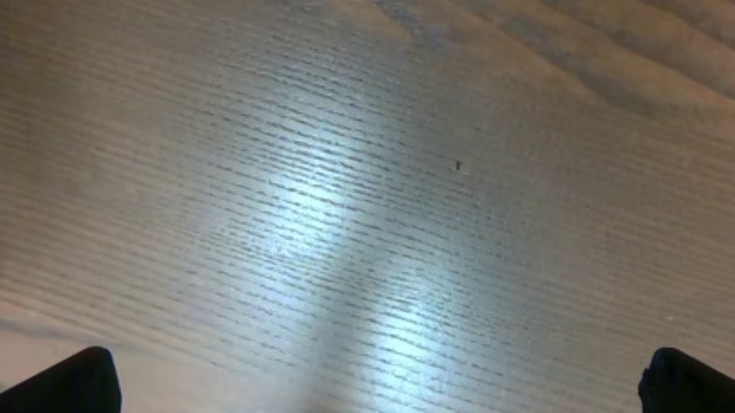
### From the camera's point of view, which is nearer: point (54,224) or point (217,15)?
point (217,15)

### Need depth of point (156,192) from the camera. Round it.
9 inches

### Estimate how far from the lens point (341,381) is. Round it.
11 inches

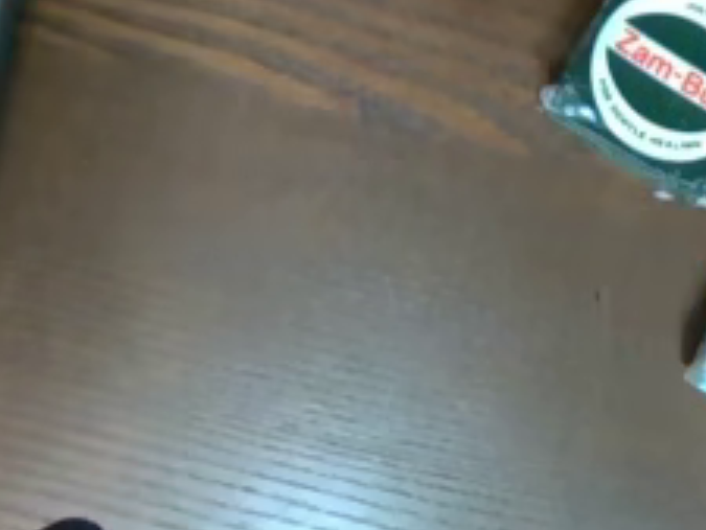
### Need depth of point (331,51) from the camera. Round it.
13 inches

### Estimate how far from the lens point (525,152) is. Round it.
13 inches

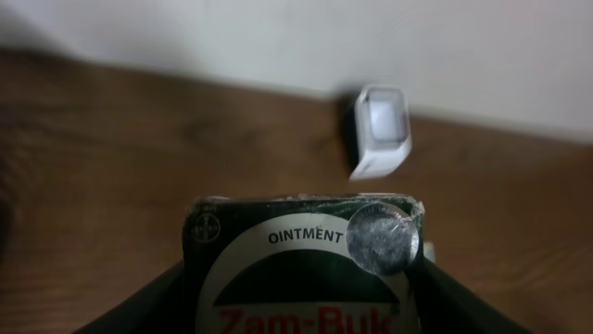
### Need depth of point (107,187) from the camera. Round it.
14 inches

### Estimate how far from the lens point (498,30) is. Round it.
17 inches

